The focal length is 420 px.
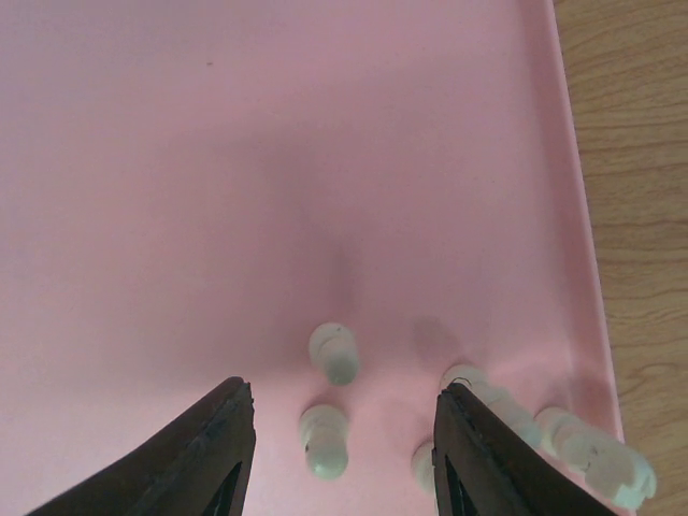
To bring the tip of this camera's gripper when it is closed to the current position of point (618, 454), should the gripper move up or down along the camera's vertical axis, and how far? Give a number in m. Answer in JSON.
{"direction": "down", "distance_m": 0.022}

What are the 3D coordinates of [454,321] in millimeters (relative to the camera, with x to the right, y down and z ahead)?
(38, 22, 144)

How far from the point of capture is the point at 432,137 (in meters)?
0.144

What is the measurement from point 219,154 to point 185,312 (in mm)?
52

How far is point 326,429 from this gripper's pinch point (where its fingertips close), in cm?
3.7

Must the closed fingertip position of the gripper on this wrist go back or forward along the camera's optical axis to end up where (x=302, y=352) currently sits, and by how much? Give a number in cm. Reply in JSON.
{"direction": "forward", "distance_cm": 4.3}

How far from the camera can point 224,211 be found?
0.135 metres

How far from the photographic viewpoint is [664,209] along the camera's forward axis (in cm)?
15.8

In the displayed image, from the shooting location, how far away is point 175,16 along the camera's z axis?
5.23 inches

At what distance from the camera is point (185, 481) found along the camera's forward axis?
58 mm

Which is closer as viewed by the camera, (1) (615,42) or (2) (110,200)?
(2) (110,200)

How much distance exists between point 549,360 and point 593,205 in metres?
0.059

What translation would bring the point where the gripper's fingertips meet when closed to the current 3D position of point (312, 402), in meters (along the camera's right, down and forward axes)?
(-0.012, 0.014, 0.043)

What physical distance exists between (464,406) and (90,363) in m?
0.114

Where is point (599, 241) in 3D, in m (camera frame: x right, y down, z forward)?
(0.094, -0.006, 0.154)

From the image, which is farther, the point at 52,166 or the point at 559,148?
the point at 559,148

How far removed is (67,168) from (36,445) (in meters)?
0.086

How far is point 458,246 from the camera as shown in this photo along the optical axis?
0.474 feet

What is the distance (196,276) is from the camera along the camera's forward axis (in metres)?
0.134

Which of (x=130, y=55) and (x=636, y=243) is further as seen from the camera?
(x=636, y=243)

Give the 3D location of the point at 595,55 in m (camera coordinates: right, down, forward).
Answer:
(0.092, -0.074, 0.153)

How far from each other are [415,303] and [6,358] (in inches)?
5.06

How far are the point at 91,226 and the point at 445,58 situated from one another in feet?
0.421

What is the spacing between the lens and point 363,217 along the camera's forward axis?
5.53 inches

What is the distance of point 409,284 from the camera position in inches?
5.61
